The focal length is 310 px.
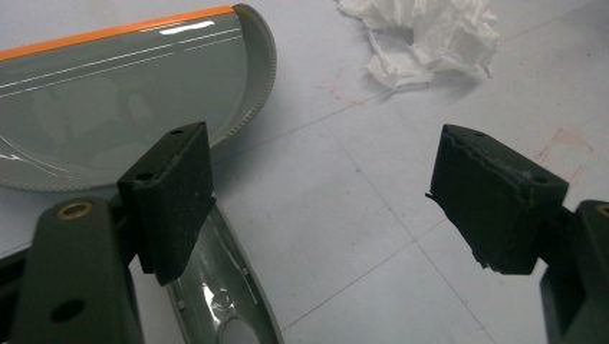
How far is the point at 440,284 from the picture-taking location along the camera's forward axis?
0.154m

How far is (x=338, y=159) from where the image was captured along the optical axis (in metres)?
0.185

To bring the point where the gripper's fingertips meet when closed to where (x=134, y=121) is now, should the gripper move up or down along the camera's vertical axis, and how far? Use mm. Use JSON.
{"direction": "up", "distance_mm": 25}

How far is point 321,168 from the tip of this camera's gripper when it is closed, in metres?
0.073

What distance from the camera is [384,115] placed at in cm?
20.6

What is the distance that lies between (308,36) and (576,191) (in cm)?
20.8

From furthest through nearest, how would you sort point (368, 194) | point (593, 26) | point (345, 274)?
1. point (593, 26)
2. point (368, 194)
3. point (345, 274)

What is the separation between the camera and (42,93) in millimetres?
182

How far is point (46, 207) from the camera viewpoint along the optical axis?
15.2 cm

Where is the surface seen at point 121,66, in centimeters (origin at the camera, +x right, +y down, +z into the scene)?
(-11.9, -6.9, 20.0)

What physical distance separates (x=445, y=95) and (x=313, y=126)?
103 millimetres

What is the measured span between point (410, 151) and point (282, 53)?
0.113 m

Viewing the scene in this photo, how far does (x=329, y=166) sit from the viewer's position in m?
0.181

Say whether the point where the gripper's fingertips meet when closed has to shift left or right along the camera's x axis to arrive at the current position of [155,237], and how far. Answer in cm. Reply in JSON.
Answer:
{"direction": "left", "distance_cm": 4.1}

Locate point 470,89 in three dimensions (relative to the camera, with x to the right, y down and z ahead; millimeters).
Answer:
(122, -61, 229)

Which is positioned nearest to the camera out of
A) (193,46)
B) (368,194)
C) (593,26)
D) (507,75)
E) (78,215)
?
(78,215)

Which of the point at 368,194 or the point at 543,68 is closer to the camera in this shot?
the point at 368,194

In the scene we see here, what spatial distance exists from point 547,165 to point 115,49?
0.295m

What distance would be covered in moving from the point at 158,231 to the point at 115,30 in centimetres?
20.2

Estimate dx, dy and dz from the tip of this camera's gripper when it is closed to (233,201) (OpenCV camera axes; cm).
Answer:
(-4.2, 2.0, 5.6)

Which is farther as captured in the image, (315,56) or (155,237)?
(315,56)

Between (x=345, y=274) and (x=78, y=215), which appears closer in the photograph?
(x=78, y=215)

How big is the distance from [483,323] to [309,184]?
10.9cm

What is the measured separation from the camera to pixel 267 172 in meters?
0.175

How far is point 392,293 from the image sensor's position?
0.491 feet

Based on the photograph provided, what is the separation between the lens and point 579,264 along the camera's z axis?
0.062m

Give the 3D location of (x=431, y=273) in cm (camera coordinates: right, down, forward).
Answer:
(6.4, 5.1, 15.7)
